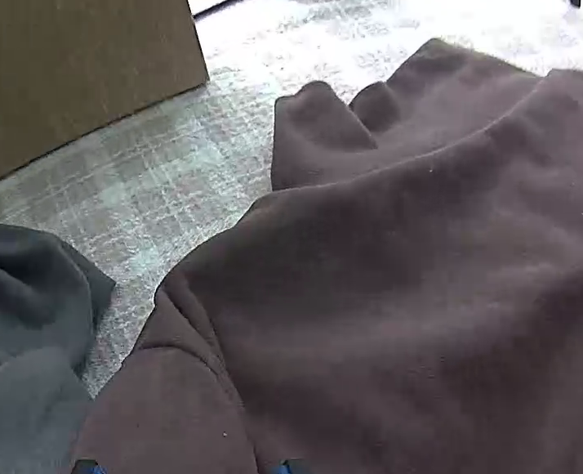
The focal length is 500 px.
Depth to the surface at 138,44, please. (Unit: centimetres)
21.2 cm
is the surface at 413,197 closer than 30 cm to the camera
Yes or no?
yes
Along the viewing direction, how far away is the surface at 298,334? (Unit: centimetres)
14.6 cm
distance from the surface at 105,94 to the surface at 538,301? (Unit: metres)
0.199 m
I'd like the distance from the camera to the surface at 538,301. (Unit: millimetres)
151 mm
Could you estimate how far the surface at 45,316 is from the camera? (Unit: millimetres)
157 mm
